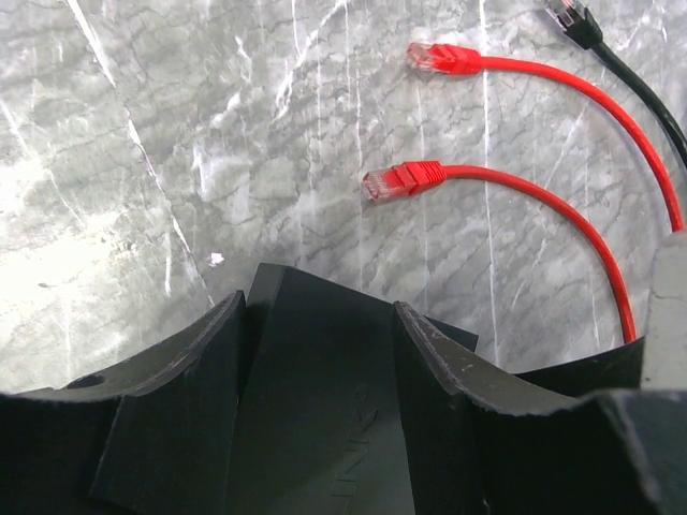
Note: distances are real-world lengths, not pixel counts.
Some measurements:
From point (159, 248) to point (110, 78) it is 6.7 cm.
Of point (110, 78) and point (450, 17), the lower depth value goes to point (110, 78).
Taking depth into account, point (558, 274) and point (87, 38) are 25.2 cm apart.
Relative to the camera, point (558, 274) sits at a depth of 24.0 cm.
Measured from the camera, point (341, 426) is 15.2 cm away.
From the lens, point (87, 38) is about 15.5 cm away.
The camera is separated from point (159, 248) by 16.2 cm.
